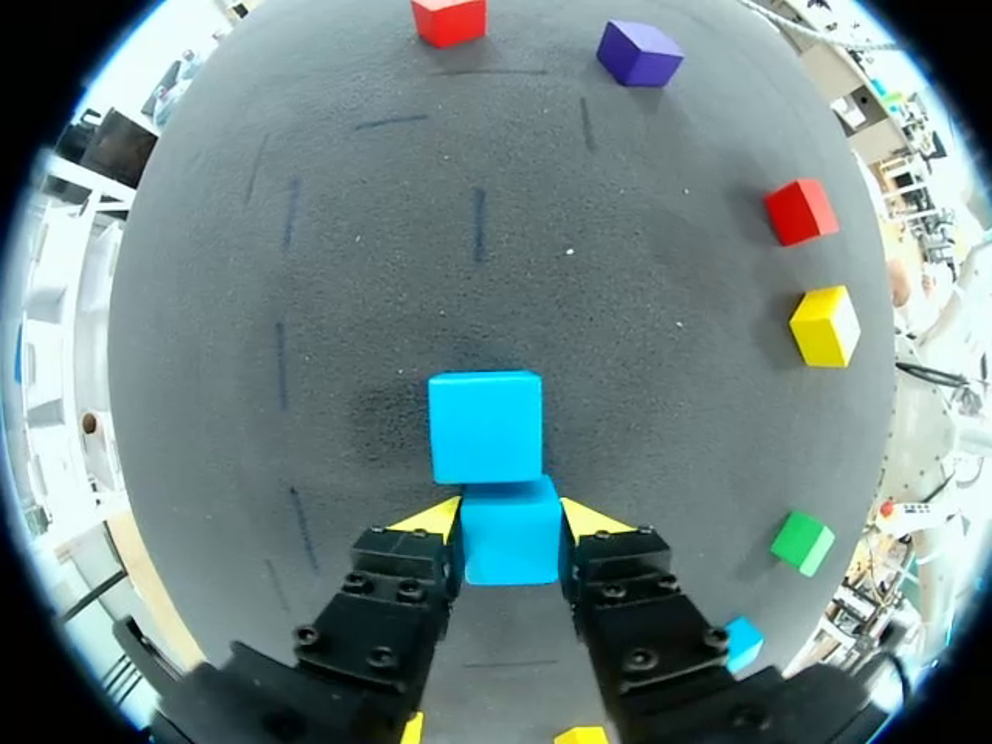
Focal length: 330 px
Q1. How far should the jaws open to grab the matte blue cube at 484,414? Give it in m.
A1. Just about 0.030 m.

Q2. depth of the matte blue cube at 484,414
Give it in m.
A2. Around 0.086 m.

